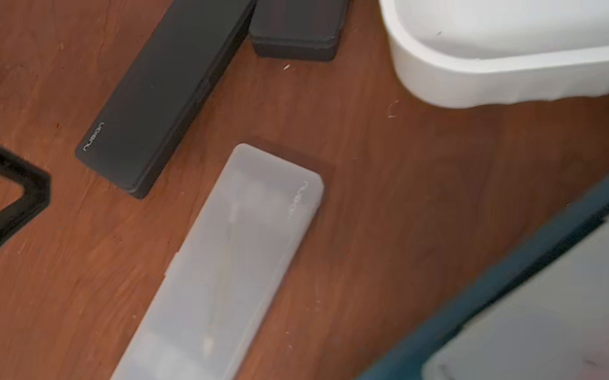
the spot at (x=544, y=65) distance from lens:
274 mm
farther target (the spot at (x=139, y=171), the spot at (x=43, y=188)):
The spot at (x=139, y=171)
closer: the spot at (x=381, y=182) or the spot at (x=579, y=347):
The spot at (x=579, y=347)
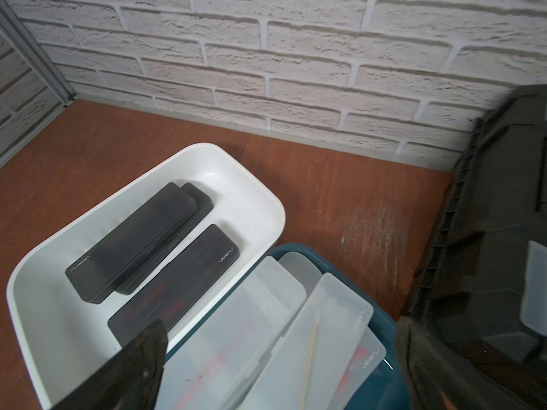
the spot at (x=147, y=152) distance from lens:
519 mm
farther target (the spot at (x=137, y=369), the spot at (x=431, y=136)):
The spot at (x=431, y=136)
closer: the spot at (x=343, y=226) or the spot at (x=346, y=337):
The spot at (x=346, y=337)
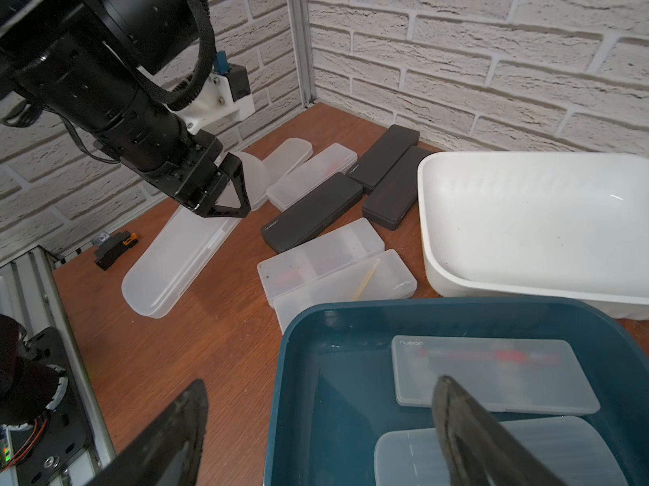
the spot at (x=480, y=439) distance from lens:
77 mm
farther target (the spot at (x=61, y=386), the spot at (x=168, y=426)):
The spot at (x=61, y=386)
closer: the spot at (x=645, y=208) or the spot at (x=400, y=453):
The spot at (x=400, y=453)
